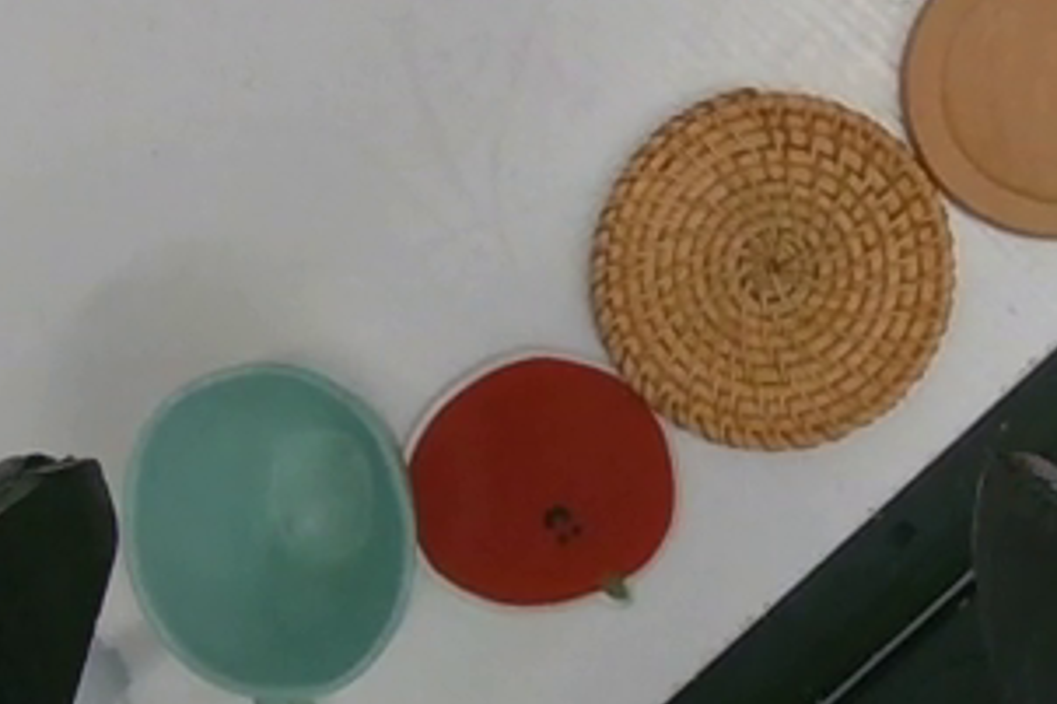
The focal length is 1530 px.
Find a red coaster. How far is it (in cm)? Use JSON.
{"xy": [540, 450], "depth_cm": 47.6}
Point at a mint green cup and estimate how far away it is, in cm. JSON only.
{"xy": [260, 485], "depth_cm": 48.0}
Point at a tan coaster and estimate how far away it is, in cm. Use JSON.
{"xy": [778, 264], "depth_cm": 45.7}
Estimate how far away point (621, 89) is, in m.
0.465
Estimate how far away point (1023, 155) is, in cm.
44.3
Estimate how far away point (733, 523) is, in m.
0.470
